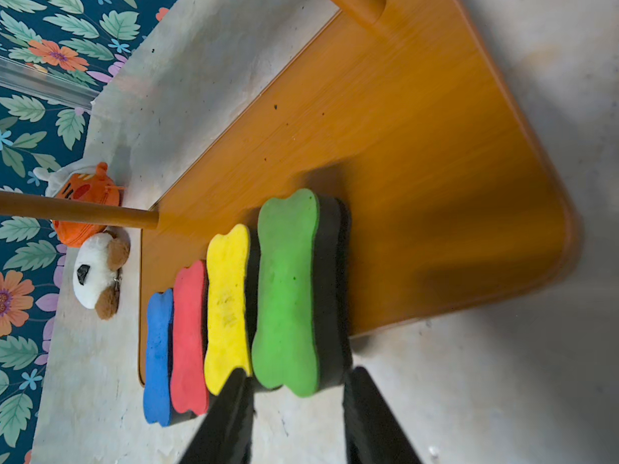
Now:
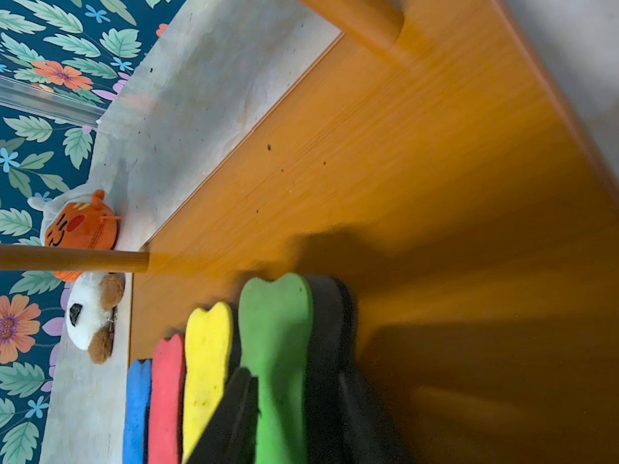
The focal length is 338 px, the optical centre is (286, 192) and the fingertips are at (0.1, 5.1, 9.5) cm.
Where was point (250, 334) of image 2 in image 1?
[268, 238]
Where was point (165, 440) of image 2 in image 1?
[190, 341]
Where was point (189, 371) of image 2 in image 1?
[211, 282]
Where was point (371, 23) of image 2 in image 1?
[363, 3]
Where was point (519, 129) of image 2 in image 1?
[462, 76]
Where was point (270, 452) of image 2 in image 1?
[285, 313]
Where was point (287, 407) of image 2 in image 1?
[299, 280]
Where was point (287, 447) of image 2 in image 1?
[297, 307]
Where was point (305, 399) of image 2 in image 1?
[312, 273]
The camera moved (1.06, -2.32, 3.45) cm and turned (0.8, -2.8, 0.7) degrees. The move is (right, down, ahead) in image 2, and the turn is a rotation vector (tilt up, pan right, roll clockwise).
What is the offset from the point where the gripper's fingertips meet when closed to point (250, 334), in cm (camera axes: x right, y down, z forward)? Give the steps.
In image 1: (268, 238)
Lens distortion: small
Without the rotation = (268, 238) rotated by (-0.8, 2.8, -0.7) degrees = (285, 243)
Disparity in y = 243 - 334 = -91 px
Pixels from centre = 243 - 192 = 51 px
Depth = (focal length * move down - pixels from centre * move ahead) / disparity = (338 * (-2.32) - 51 * 3.45) / (-91) = (-784.16 - 175.95) / (-91) = -960.11 / (-91) = 10.6 cm
Right of the camera: about -1.1 cm
Down from the camera: about 4.1 cm
Offset = (right, down, depth) - fingertips = (-1.1, 4.1, 10.6) - (0.1, 5.1, 9.5) = (-1.2, -1.0, 1.1) cm
Between the fingers? maybe
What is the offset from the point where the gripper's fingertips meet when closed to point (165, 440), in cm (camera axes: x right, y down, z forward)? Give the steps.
In image 1: (190, 341)
Lens distortion: small
Without the rotation = (190, 341) rotated by (-0.8, 2.8, -0.7) degrees = (209, 346)
Disparity in y = 346 - 440 = -94 px
Pixels from centre = 346 - 192 = 154 px
Depth = (focal length * move down - pixels from centre * move ahead) / disparity = (338 * (-2.32) - 154 * 3.45) / (-94) = (-784.16 - 531.3) / (-94) = -1315.46 / (-94) = 14.0 cm
Right of the camera: about -5.1 cm
Down from the camera: about 9.6 cm
Offset = (right, down, depth) - fingertips = (-5.1, 9.6, 14.0) - (0.1, 5.1, 9.5) = (-5.2, 4.5, 4.5) cm
Between the fingers? no
